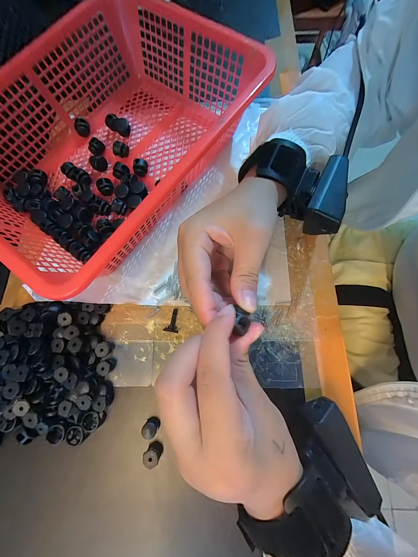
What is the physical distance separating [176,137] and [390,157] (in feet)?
0.812

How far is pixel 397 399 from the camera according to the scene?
0.219m

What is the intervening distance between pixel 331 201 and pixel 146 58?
0.296 m

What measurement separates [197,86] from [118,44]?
113 millimetres

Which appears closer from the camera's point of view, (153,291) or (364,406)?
(153,291)

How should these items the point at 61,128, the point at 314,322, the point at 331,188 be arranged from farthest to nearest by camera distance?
the point at 61,128 → the point at 314,322 → the point at 331,188

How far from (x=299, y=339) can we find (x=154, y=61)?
0.375m

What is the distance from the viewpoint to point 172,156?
264mm

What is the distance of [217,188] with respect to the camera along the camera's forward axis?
0.838 ft

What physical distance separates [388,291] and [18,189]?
48.8 cm

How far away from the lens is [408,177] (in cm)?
21.2

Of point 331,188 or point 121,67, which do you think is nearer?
point 331,188

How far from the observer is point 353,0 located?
757 mm

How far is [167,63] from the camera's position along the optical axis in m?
0.261

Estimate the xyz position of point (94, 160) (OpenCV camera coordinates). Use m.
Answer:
(-0.132, -0.137, 0.247)

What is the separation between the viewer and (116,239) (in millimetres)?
164

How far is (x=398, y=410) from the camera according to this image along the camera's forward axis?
21.8 cm

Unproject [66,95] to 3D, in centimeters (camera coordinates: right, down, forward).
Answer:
(-16.7, -21.5, 25.0)

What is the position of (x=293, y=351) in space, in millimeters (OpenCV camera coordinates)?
(83, 71, 208)

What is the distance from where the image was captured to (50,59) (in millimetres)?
226

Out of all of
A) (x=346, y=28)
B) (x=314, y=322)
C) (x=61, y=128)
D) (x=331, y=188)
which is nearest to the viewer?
(x=331, y=188)

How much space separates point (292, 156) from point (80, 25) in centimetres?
27.5
